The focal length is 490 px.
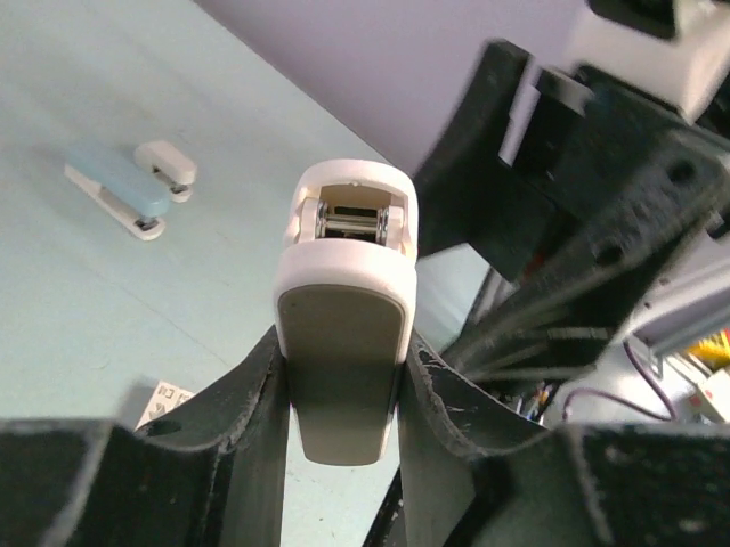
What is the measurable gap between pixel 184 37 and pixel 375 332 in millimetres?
702

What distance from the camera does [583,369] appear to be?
209 mm

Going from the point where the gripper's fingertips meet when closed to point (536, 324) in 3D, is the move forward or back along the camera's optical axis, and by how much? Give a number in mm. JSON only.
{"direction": "forward", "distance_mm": 33}

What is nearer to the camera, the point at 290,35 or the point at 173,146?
the point at 173,146

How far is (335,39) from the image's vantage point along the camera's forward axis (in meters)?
0.741

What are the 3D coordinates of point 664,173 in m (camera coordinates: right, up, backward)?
(0.096, 0.032, -0.159)

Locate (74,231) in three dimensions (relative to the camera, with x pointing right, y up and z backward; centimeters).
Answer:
(-25.1, 3.6, -41.5)

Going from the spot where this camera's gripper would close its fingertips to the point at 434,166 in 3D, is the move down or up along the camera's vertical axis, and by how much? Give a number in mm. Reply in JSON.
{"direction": "up", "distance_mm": 66}

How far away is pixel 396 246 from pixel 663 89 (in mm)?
145

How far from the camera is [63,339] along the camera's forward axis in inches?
14.16

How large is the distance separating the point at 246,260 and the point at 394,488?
0.839 feet

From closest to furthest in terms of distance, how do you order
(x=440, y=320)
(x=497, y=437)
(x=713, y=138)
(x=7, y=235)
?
(x=497, y=437) < (x=713, y=138) < (x=7, y=235) < (x=440, y=320)

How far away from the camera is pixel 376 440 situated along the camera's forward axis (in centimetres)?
13.7

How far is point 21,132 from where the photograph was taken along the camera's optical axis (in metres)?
0.446

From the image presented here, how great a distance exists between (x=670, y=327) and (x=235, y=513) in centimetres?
85.2

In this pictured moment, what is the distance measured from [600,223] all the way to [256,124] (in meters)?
0.536

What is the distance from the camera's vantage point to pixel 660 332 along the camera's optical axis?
0.769 meters

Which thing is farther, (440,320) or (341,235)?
(440,320)

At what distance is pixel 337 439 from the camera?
0.458ft

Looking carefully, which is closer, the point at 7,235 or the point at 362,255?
the point at 362,255

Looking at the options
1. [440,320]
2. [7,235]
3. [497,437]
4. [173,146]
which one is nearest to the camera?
[497,437]

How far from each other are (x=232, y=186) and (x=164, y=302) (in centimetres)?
17.4

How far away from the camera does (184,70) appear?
0.622 meters

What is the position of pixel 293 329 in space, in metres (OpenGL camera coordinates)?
(-0.015, -0.012, -0.102)

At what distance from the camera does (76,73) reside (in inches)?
20.71

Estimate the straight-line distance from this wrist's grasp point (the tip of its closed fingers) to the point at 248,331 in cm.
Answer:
31.4

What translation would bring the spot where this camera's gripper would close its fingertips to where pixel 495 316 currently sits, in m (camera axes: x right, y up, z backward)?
(0.053, 0.002, -0.030)
